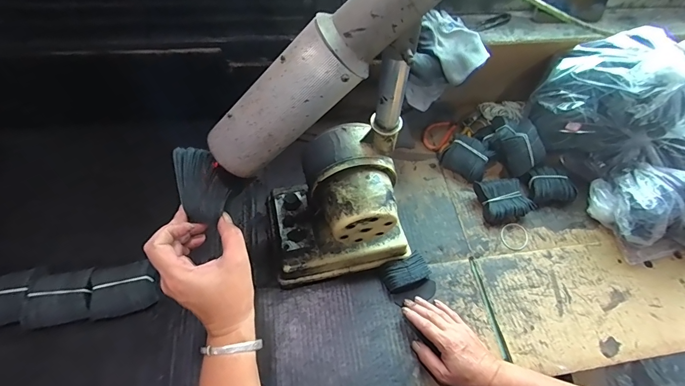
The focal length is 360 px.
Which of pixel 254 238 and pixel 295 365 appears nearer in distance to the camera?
pixel 295 365

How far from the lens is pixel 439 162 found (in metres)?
0.725

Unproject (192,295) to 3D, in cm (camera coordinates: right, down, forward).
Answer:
(-13.8, 9.5, 34.1)

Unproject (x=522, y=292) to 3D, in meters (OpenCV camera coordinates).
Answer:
(0.305, 0.168, 0.601)

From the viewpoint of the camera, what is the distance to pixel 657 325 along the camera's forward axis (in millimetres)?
579

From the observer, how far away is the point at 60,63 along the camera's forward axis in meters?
0.588

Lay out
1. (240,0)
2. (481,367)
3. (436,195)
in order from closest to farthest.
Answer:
1. (481,367)
2. (240,0)
3. (436,195)

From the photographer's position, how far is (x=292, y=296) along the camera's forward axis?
586mm

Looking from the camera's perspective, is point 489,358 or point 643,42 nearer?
point 489,358

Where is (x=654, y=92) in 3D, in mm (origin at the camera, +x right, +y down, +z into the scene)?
(520, -167, 584)

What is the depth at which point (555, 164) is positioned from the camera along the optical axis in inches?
29.55

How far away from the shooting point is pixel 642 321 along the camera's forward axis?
578mm

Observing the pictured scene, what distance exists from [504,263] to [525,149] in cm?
21.8

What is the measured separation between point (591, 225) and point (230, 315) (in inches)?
26.17

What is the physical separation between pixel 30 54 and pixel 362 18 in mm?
579

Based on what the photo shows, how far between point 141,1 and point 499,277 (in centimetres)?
71.2

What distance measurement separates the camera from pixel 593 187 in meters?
0.669

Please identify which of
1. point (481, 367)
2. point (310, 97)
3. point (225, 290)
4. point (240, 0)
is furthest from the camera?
point (240, 0)

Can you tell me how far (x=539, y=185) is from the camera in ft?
2.222

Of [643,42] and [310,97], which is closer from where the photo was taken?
[310,97]

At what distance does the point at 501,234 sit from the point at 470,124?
259 mm

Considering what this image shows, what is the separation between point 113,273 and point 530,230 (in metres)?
0.705

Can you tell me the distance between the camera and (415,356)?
0.547m
